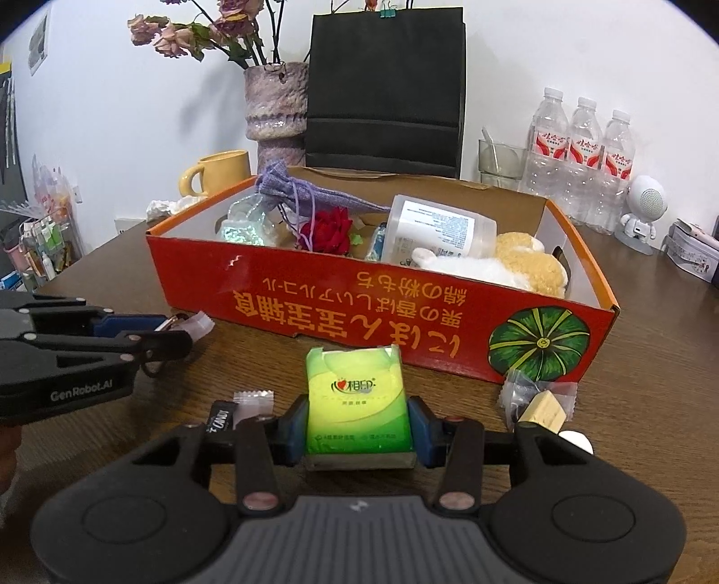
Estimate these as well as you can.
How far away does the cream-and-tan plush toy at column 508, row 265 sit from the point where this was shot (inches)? Roughly 8.4 in from the viewpoint.
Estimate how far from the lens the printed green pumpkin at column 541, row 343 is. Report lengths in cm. 17.0 cm from the camera.
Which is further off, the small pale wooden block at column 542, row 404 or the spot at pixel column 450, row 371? I think the spot at pixel column 450, row 371.
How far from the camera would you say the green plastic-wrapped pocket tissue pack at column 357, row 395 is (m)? Around 0.141 m.
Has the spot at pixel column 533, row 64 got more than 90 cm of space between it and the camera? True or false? false
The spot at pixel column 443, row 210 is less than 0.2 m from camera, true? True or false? false
